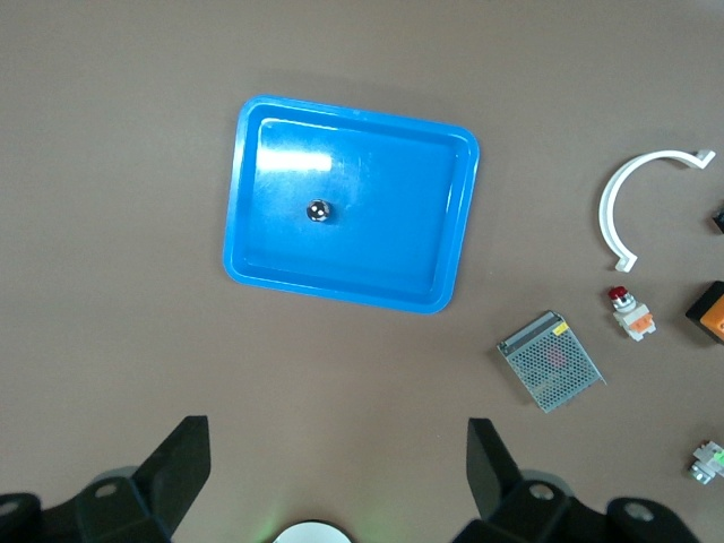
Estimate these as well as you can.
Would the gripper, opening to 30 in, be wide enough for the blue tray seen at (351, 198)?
yep
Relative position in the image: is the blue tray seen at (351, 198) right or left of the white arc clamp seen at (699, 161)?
left
